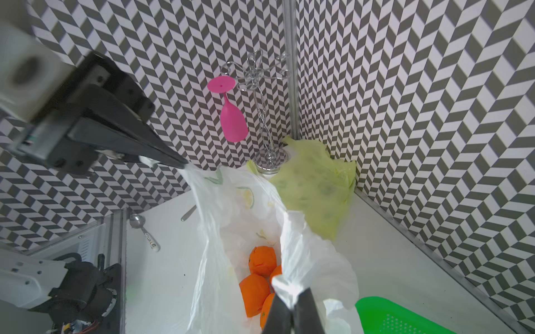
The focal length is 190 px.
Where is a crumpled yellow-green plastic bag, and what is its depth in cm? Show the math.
Position in the image: (315, 190)
Edges: (280, 167), (350, 205)
Span in pixels = sqrt((350 - 280)**2 + (205 - 167)**2) = 80 px
Actual span ~ 27.6 cm
Depth = focal length * actual span / span in pixels = 190 * 27.6 / 80 = 65.5 cm
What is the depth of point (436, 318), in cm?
40.1
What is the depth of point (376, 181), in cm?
53.5
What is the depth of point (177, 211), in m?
0.64
